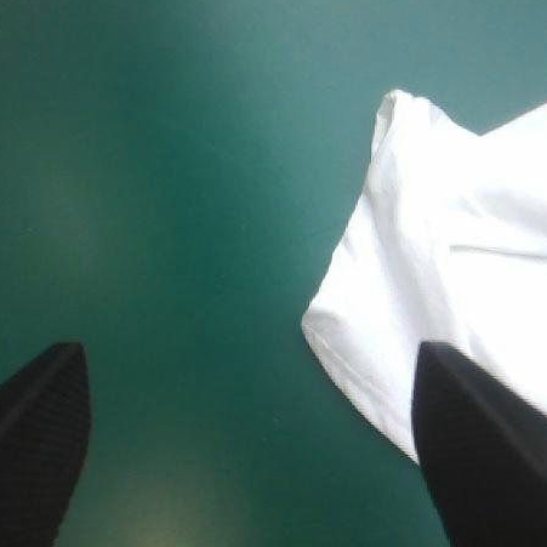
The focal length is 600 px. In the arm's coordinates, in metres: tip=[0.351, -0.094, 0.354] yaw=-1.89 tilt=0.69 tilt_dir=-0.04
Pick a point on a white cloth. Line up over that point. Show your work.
White cloth: at (491, 244)
Where the gripper would land: (356, 398)
Offset right in the image ~ 0.092 m
Offset up in the image ~ 0.091 m
Image right, in the arm's axes = (cos(yaw), sin(yaw)) = (cos(-1.89), sin(-1.89)) = (-0.314, -0.949)
Image up, in the arm's axes = (-sin(yaw), cos(yaw)) = (0.949, -0.314)
Move = offset right * image right + offset up * image up = 0.092 * (-0.314, -0.949) + 0.091 * (0.949, -0.314) = (0.057, -0.116) m
Goal = tip + move = (0.351, -0.094) + (0.057, -0.116) = (0.408, -0.210) m
Distance to move = sqrt(0.057**2 + (-0.116)**2) = 0.129 m
Lined up to begin with (within 0.02 m)? 0.129 >= 0.02, so no
